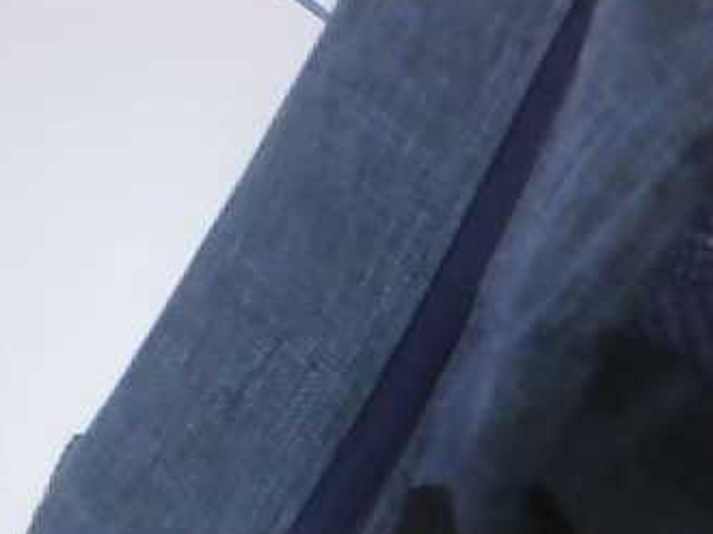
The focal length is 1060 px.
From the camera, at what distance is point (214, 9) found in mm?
327

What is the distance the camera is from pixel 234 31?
332 millimetres

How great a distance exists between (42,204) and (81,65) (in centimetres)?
4.5

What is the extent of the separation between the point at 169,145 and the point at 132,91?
0.067 ft

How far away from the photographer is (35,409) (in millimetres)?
364

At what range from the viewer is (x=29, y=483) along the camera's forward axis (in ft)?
1.235

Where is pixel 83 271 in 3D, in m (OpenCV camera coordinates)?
(-0.086, 0.001, 0.347)

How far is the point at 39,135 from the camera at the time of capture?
1.066 feet

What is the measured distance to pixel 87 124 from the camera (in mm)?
328

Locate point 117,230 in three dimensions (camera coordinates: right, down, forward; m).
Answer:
(-0.075, -0.011, 0.345)

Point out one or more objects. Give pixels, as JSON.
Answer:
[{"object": "darker zipper strip", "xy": [415, 388]}, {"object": "lunch bag", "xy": [415, 234]}]

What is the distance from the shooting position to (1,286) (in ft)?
1.121

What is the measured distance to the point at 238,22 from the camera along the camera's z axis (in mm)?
331

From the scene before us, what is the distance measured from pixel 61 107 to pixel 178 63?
0.118 ft
